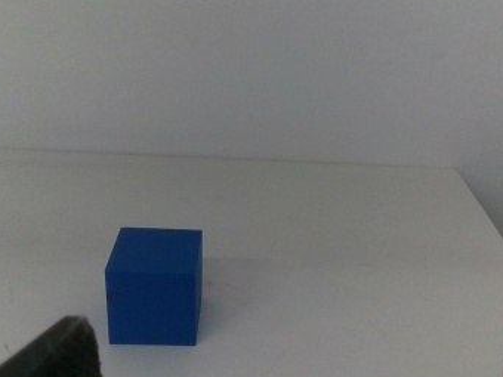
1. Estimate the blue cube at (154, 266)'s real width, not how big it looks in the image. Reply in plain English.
The breadth of the blue cube at (154, 266) is about 52 millimetres.
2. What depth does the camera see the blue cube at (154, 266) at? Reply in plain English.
Looking through the camera, the blue cube at (154, 266) is about 376 millimetres away.
